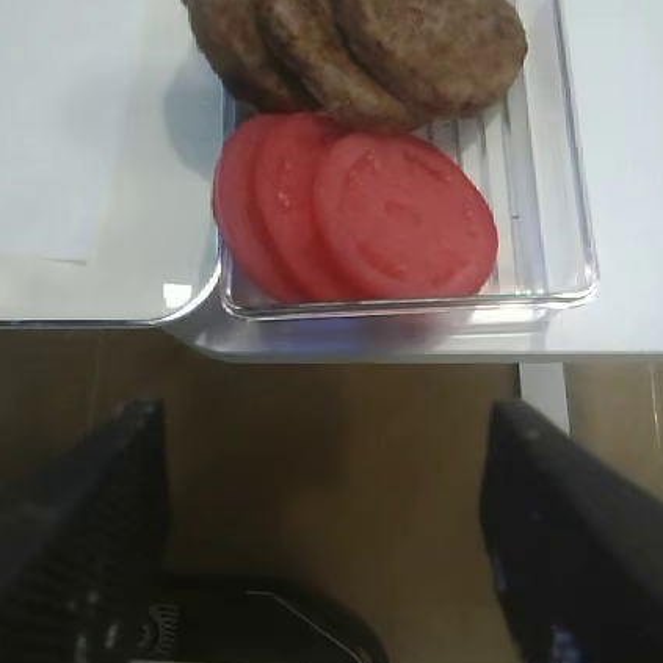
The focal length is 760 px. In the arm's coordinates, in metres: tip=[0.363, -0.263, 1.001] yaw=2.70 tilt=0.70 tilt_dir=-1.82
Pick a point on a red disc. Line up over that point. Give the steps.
Red disc: pixel (406, 224)
Spot straight below the gripper: (432, 530)
Gap right in the image: about 0.008 m (as if seen from straight overhead; perspective puts the point's pixel left of the landing spot)
Gap up in the image: about 0.104 m
Image right, in the arm's axes = (cos(yaw), sin(yaw)) = (cos(2.70), sin(2.70)) = (-0.904, 0.427)
Image up, in the arm's axes = (-sin(yaw), cos(yaw)) = (-0.427, -0.904)
Move = gap right * image right + gap up * image up = 0.008 * (-0.904, 0.427) + 0.104 * (-0.427, -0.904) = (-0.052, -0.091) m
Goal = tip + move = (0.363, -0.263) + (-0.052, -0.091) = (0.311, -0.354) m
Length of the move = sqrt((-0.052)^2 + (-0.091)^2) = 0.105 m
Already lined up (within 0.02 m)? 0.105 >= 0.02, so no
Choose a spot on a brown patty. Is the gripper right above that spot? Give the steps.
Brown patty: pixel (427, 21)
Spot straight below the gripper: (432, 530)
Gap right in the image: about 0.019 m
Gap up in the image: about 0.184 m
Image right, in the arm's axes = (cos(yaw), sin(yaw)) = (cos(2.70), sin(2.70)) = (-0.904, 0.427)
Image up, in the arm's axes = (-sin(yaw), cos(yaw)) = (-0.427, -0.904)
Move = gap right * image right + gap up * image up = 0.019 * (-0.904, 0.427) + 0.184 * (-0.427, -0.904) = (-0.096, -0.158) m
Goal = tip + move = (0.363, -0.263) + (-0.096, -0.158) = (0.267, -0.421) m
Length of the move = sqrt((-0.096)^2 + (-0.158)^2) = 0.185 m
Lined up (within 0.02 m)? 0.185 >= 0.02, so no
